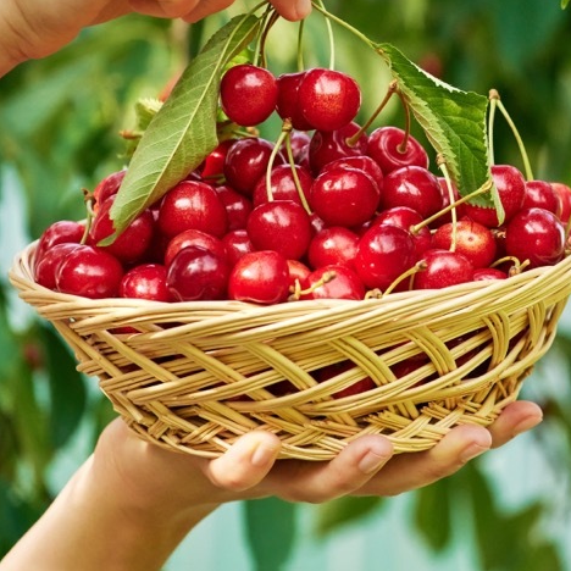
the leaf in basket at column 182, row 123 tip-to-tip length: 11 cm
